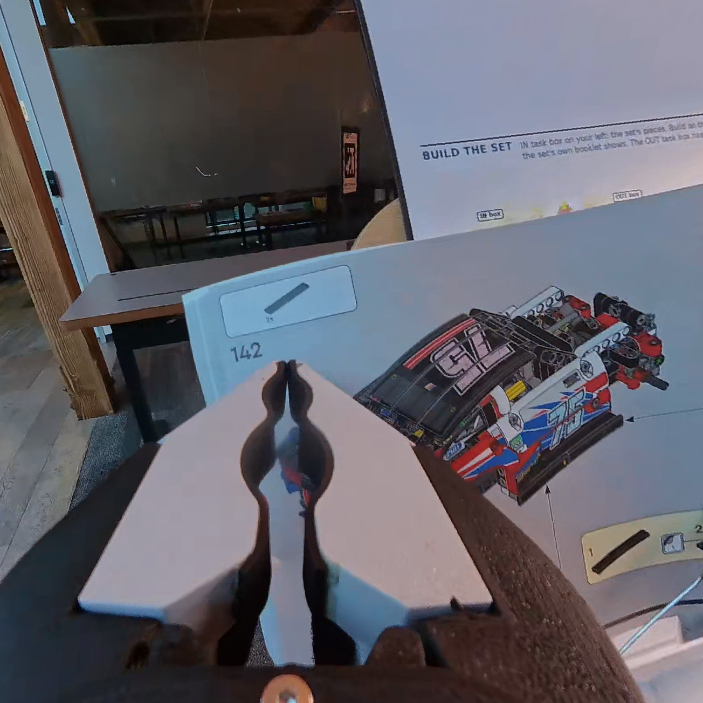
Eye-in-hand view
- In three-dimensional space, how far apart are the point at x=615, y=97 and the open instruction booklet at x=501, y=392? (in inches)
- Approximately 6.2 in.
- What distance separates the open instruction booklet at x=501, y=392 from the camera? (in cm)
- Approximately 19.3 cm.
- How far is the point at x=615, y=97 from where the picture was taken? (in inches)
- Approximately 9.6 in.
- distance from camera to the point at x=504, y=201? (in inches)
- Approximately 8.4 in.
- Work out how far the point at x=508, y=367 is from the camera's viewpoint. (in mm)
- Approximately 194 mm.
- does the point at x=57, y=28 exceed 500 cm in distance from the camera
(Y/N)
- N.
